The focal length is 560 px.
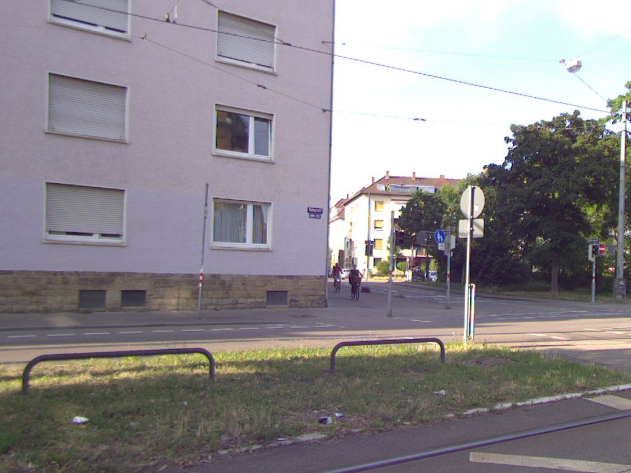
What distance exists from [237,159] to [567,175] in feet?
71.1

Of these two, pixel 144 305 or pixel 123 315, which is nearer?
pixel 123 315

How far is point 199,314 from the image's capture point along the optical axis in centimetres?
1608

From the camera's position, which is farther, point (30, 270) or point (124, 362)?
point (30, 270)

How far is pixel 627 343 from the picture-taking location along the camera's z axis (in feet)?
33.2

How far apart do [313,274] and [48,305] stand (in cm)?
813

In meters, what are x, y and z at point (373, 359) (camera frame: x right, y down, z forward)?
(0.82, 1.68, 7.79)

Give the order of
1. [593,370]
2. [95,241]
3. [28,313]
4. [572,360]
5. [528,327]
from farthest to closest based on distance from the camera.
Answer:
1. [95,241]
2. [28,313]
3. [528,327]
4. [572,360]
5. [593,370]

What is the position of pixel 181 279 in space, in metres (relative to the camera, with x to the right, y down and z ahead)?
(-4.08, 1.30, 17.78)

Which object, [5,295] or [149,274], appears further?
[149,274]

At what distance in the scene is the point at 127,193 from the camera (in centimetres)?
1717

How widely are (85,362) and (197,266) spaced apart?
335 inches

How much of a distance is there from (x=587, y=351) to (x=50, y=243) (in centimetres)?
1400

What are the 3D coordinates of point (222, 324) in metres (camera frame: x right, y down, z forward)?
(-2.22, 2.07, 13.79)

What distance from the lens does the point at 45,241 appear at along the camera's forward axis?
53.2 feet

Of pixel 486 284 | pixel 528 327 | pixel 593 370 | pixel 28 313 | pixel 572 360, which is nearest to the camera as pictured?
pixel 593 370

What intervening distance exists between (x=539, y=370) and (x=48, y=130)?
47.4 feet

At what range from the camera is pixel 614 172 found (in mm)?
34225

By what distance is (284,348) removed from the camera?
29.1ft

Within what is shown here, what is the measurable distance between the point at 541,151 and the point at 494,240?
10163mm

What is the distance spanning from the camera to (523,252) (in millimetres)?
46220

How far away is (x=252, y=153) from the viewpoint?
1908cm

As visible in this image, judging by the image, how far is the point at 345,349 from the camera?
8.68m
